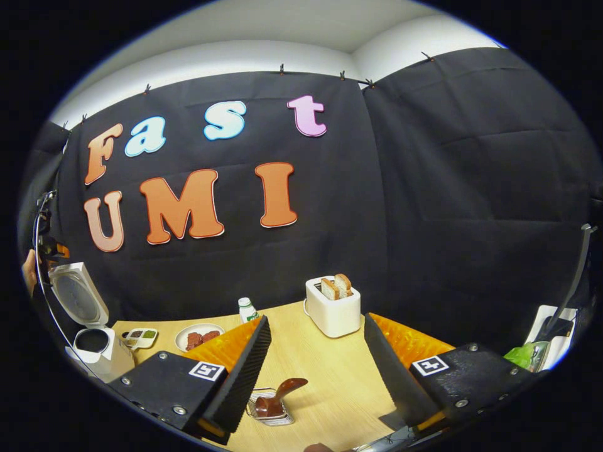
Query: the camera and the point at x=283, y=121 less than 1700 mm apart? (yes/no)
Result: Yes.
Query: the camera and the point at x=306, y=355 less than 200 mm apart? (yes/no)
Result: No.
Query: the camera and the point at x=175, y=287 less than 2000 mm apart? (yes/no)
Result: Yes.
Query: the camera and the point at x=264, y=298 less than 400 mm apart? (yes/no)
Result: No.
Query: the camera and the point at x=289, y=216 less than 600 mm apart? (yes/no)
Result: No.
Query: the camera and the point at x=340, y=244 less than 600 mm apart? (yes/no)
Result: No.
